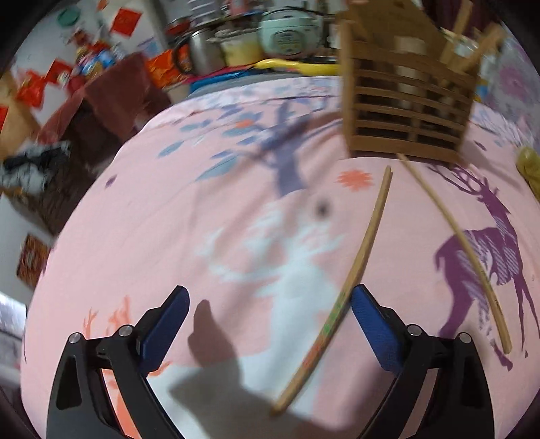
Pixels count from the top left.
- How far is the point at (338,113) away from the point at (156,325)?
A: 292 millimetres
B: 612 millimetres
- A
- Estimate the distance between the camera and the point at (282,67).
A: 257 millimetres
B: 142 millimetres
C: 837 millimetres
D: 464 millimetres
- D
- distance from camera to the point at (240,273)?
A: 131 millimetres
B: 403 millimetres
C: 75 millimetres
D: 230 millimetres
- A
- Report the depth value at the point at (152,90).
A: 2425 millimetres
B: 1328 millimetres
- B
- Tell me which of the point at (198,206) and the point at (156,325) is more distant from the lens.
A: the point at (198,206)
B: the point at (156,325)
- A
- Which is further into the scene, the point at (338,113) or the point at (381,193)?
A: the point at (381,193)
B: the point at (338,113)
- B
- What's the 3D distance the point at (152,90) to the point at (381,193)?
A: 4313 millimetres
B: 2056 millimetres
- B
